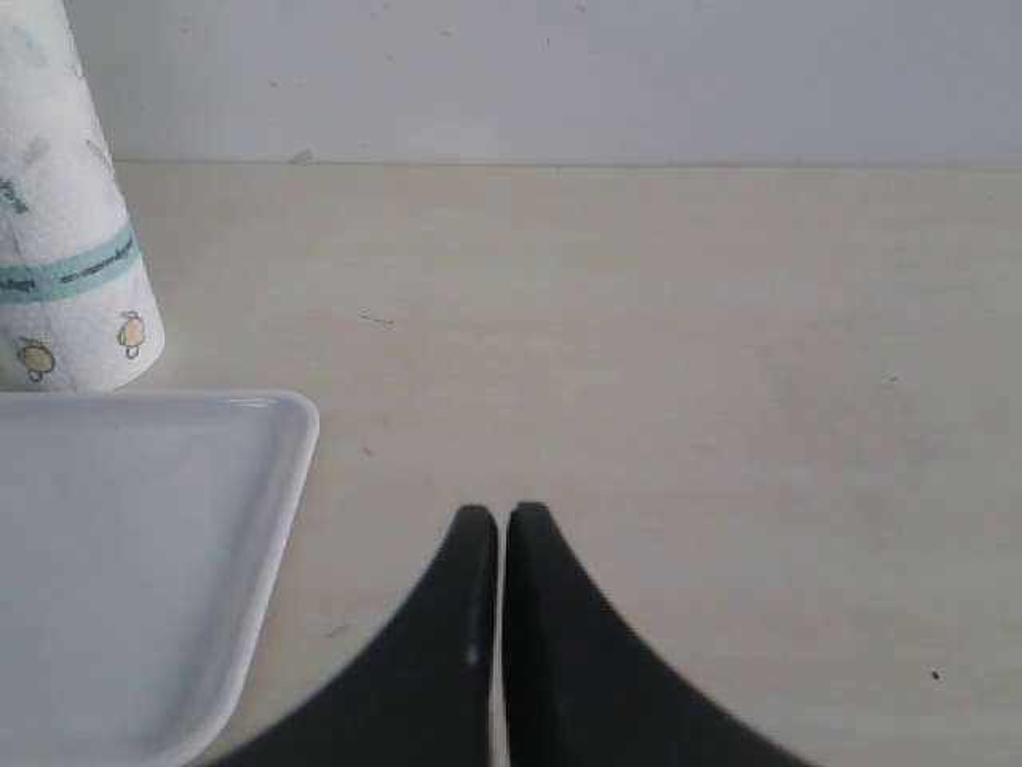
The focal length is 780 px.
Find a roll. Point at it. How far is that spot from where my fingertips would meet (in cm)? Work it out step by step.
Where the fingertips would meet: at (504, 560), depth ≈ 12.0 cm
Roll: at (80, 315), depth ≈ 39.7 cm
Forward = object depth − fingertip depth = 39.7 − 12.0 = 27.7 cm
Right of the fingertips ≈ -21.3 cm
Down from the fingertips ≈ -5.0 cm
Distance = √(forward² + right² + down²) = √(27.7² + (-21.3)² + (-5.0)²) = 35.3 cm
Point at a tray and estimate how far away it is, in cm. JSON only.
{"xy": [147, 504], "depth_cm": 35.6}
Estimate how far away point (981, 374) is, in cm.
42.4
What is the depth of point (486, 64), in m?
0.61
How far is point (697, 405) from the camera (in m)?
0.41
